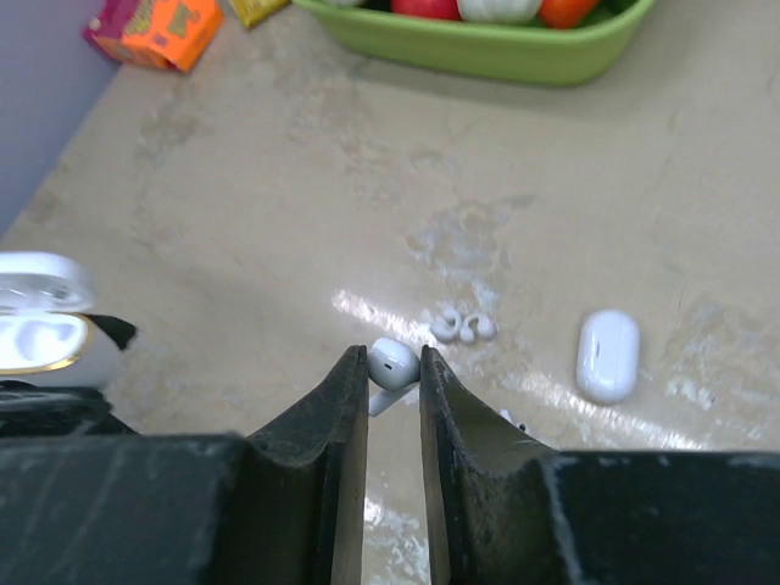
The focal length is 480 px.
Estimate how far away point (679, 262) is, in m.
0.361
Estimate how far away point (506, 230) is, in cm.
40.7
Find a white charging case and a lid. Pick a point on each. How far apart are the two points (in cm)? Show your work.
White charging case: at (53, 346), depth ≈ 16.0 cm
Lid: at (39, 280), depth ≈ 15.9 cm
Difference in the image plane ≈ 2.2 cm
Depth difference = 16.0 - 15.9 = 0.1 cm
Distance = √(difference in the image plane² + depth difference²) = √(2.2² + 0.1²) = 2.2 cm
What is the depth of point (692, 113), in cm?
39.7
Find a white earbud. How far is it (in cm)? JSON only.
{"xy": [394, 362], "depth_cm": 14.8}
